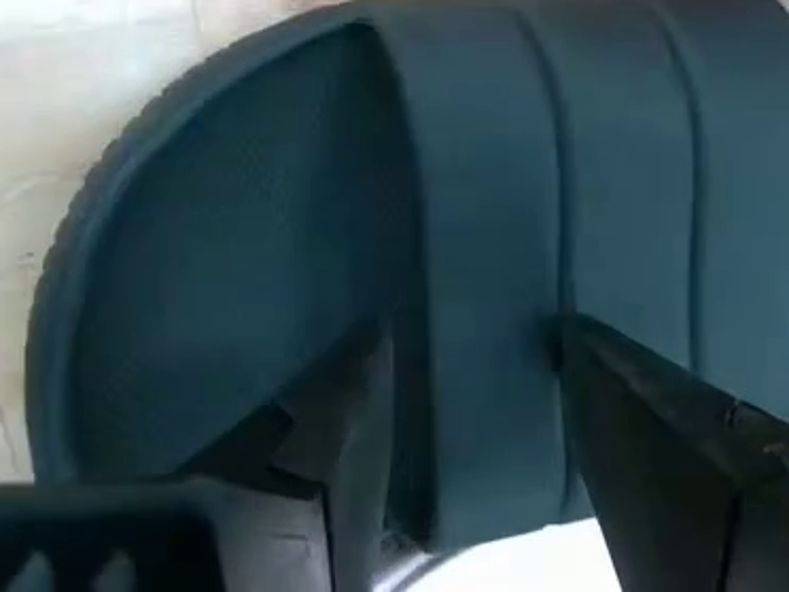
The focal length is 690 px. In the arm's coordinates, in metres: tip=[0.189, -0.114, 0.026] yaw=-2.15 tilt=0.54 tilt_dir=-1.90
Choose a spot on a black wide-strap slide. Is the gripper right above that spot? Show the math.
Black wide-strap slide: pixel (452, 166)
Spot straight below the gripper: (472, 335)
Offset right in the image ≈ -0.001 m
Offset up in the image ≈ 0.027 m
Image right, in the arm's axes = (cos(yaw), sin(yaw)) = (cos(-2.15), sin(-2.15)) = (-0.547, -0.837)
Image up, in the arm's axes = (-sin(yaw), cos(yaw)) = (0.837, -0.547)
Move = offset right × image right + offset up × image up = -0.001 × (-0.547, -0.837) + 0.027 × (0.837, -0.547) = (0.023, -0.014) m
Target = tip + move = (0.189, -0.114) + (0.023, -0.014) = (0.212, -0.128) m
Length of the move = √(0.023² + (-0.014)²) = 0.027 m
Lined up (within 0.02 m)? 0.027 ≥ 0.02, so no
